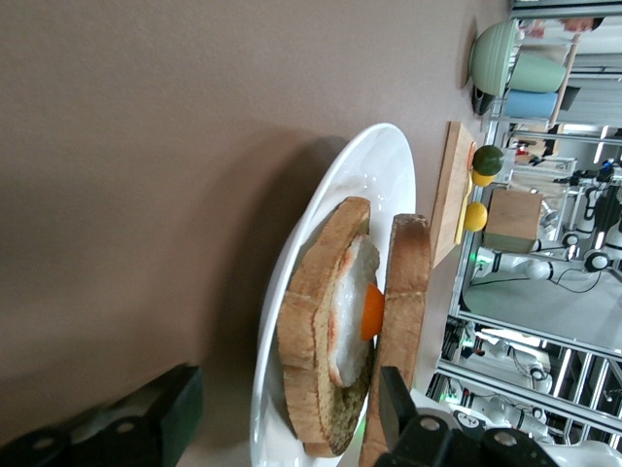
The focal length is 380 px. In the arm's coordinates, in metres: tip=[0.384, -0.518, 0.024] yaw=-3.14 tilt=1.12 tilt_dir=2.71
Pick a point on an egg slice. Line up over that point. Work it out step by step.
Egg slice: pixel (335, 321)
Going straight down, the gripper lands at: (234, 356)
Gap right in the image ≈ 0.038 m
Gap up in the image ≈ 0.006 m
Image right, in the arm's axes = (cos(yaw), sin(yaw)) = (cos(-3.14), sin(-3.14)) = (-1.000, -0.002)
Image up, in the arm's axes = (-sin(yaw), cos(yaw)) = (0.002, -1.000)
Move = gap right · image right + gap up · image up = 0.038 · (-1.000, -0.002) + 0.006 · (0.002, -1.000) = (-0.038, -0.006) m
Goal = tip + move = (0.384, -0.518) + (-0.038, -0.006) = (0.346, -0.524) m
Distance to move = √((-0.038)² + (-0.006)²) = 0.038 m
Already lined up (within 0.02 m)? 0.038 ≥ 0.02, so no
